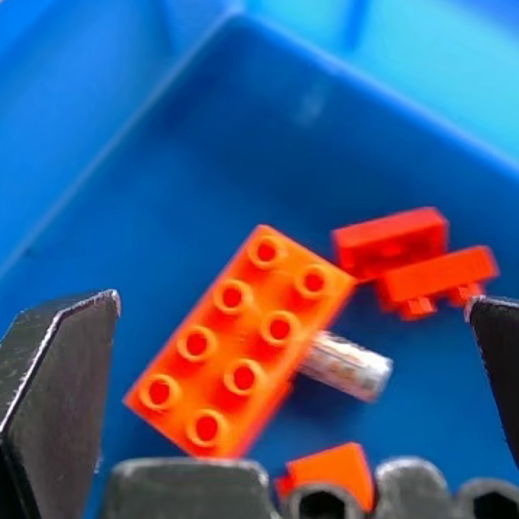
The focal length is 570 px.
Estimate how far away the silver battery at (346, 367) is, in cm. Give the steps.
Real size ≈ 1.3 cm
Edge pixels: (337, 389), (357, 344)
Apparent size = √((357 - 337)² + (389 - 344)²) = 49 px
Distance from the camera = focal length · real size / apparent size = 570 · 1.3 / 49 = 15.1 cm
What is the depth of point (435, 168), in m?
0.18
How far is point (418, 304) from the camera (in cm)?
15.4
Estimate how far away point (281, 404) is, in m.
0.15
